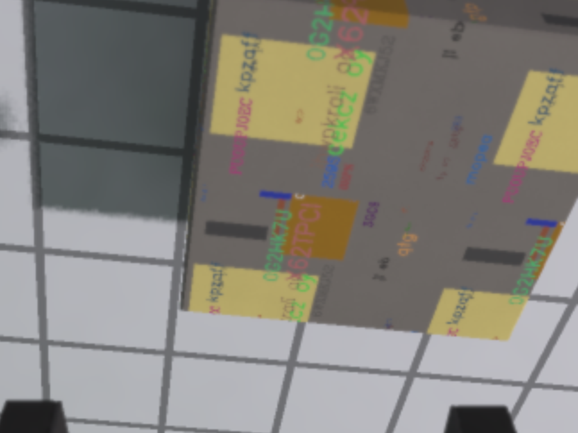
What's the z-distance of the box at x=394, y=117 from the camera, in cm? 18.8cm
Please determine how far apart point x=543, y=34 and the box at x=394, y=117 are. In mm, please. 34mm
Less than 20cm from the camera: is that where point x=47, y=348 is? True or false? false
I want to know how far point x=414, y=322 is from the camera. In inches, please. 9.1in
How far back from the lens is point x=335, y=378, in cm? 33.3cm
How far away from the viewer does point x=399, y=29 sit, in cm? 17.4cm
